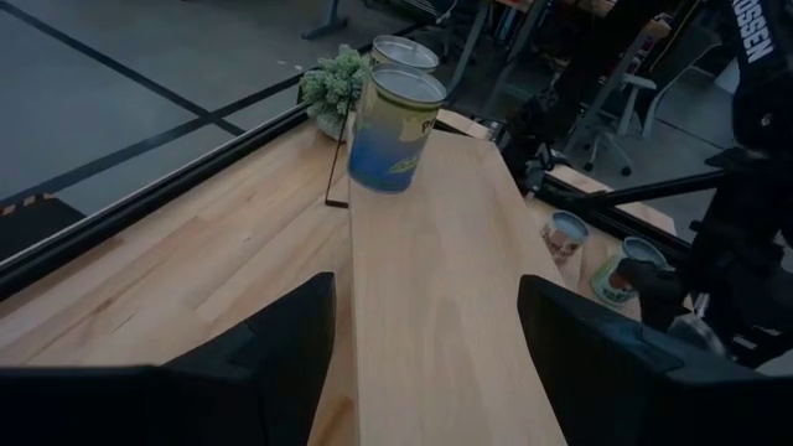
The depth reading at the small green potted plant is 60.8 centimeters.
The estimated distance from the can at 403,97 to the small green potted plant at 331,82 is 32.4 centimeters.
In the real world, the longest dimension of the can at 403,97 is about 11.5 centimeters.
